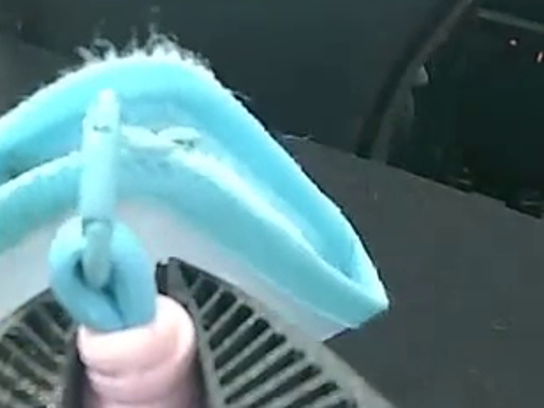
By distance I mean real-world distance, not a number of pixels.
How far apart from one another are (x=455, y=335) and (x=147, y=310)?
0.282 metres

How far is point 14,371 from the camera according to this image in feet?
0.333

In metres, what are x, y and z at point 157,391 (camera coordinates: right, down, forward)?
(-0.016, 0.026, 0.112)

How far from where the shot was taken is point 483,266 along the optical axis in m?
0.414

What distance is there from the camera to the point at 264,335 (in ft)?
0.370

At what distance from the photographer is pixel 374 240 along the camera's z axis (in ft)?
1.364

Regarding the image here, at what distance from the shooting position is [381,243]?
416 mm

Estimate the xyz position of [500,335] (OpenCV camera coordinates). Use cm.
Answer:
(10.2, 5.8, 37.9)

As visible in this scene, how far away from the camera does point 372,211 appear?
43.3 cm

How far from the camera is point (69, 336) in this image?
0.110m

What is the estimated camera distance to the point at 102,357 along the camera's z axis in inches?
4.23

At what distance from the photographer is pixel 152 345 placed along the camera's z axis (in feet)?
0.368

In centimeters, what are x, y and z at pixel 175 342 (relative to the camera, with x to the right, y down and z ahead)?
(-1.4, 2.0, 11.6)
